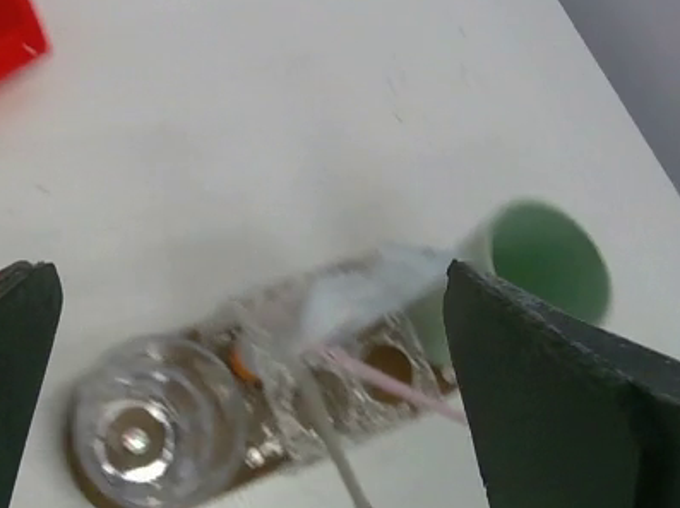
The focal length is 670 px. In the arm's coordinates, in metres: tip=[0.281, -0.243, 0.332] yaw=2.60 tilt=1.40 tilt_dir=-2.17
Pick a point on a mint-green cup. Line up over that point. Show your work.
Mint-green cup: at (528, 245)
Spot straight below the gripper: (90, 448)
Error right in the picture ≈ 0.253 m
Error up in the picture ≈ 0.129 m
Picture right, in the arm's axes = (cos(yaw), sin(yaw)) = (cos(2.60), sin(2.60)) = (-0.857, 0.516)
Picture up, in the arm's axes = (-sin(yaw), cos(yaw)) = (-0.516, -0.857)
Move = error right × picture right + error up × picture up = 0.253 × (-0.857, 0.516) + 0.129 × (-0.516, -0.857) = (-0.283, 0.020) m
Target = tip + move = (0.281, -0.243) + (-0.283, 0.020) = (-0.002, -0.223) m
Distance to move = √((-0.283)² + 0.020²) = 0.284 m
Lined up to begin with (within 0.02 m)? 0.284 ≥ 0.02, so no
